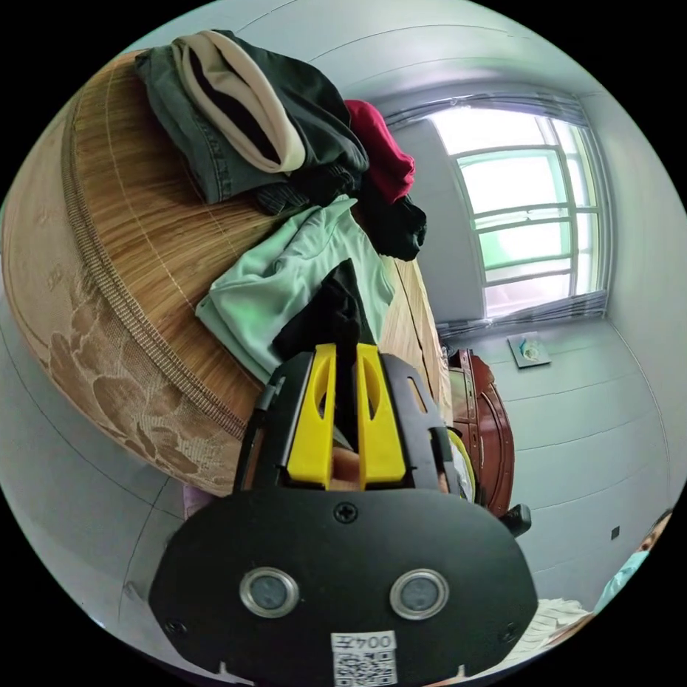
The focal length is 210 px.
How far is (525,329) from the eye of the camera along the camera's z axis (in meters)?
2.913

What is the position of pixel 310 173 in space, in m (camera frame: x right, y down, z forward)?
(-0.045, -0.235, 0.229)

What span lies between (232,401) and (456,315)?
3.903m

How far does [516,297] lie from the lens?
9.429 feet

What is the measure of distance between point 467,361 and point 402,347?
2685mm

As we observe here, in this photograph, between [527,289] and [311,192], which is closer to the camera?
[311,192]

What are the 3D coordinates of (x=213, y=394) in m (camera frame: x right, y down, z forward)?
(-0.131, 0.050, 0.181)

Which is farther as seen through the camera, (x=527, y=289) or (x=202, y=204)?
(x=527, y=289)

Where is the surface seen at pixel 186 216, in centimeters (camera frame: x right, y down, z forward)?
(-17.6, -14.4, 16.8)

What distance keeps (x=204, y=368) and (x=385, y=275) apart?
623mm

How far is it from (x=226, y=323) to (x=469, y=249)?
11.350 ft

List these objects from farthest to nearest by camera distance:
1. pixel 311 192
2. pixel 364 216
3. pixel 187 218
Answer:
pixel 364 216 > pixel 311 192 > pixel 187 218

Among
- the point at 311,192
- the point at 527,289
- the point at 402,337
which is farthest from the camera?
the point at 527,289

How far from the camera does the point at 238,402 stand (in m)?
0.206

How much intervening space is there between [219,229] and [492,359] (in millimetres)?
3874

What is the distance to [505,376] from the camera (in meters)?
2.664

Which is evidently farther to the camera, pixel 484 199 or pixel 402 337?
pixel 484 199

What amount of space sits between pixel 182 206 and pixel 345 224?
0.398 metres

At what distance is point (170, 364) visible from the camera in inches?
5.73

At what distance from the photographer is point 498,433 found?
6.756 feet

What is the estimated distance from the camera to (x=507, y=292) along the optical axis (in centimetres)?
288.6

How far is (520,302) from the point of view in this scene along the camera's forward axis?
2893mm

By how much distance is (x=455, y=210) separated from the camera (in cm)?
233.5
